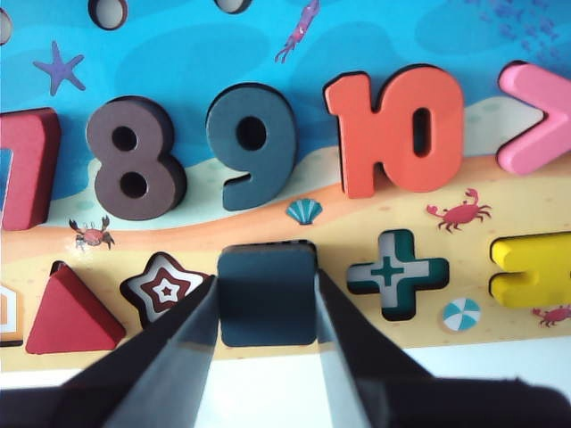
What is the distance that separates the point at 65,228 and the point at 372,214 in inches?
4.49

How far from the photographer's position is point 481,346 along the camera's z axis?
16.3cm

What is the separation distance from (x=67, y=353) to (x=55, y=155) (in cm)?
8.1

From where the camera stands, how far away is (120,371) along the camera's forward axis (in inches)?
2.56

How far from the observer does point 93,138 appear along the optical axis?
13.4cm

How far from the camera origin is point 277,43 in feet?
0.43

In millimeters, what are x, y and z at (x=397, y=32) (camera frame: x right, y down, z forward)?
(34, -57, 129)

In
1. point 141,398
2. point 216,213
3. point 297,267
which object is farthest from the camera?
point 216,213

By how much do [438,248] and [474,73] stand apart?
0.199 ft

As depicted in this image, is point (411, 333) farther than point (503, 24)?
Yes

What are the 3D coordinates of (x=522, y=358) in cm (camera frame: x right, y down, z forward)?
(9.3, 5.9, 16.4)

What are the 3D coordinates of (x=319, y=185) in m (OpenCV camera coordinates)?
(0.010, -0.010, 0.143)

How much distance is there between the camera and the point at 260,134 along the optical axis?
0.14 m

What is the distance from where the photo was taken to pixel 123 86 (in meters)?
0.14

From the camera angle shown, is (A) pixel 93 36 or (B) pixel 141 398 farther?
(A) pixel 93 36

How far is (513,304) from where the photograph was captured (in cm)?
14.6

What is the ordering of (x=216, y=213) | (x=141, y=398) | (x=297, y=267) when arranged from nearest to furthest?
(x=141, y=398)
(x=297, y=267)
(x=216, y=213)

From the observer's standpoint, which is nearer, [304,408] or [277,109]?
[277,109]

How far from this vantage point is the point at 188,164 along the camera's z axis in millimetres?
143

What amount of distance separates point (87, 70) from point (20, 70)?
0.02 m

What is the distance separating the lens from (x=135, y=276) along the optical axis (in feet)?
0.51

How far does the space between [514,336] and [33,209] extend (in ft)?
0.60

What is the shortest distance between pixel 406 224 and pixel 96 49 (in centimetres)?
12.1
